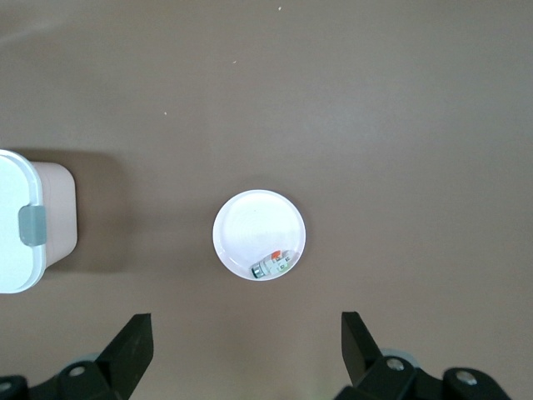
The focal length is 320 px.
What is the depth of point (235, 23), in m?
0.61
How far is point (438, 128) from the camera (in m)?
0.61
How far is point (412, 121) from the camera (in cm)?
61.3
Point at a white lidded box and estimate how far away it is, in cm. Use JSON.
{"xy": [12, 224], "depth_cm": 51.5}
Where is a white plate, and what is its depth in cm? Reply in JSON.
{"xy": [250, 224], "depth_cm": 64.9}
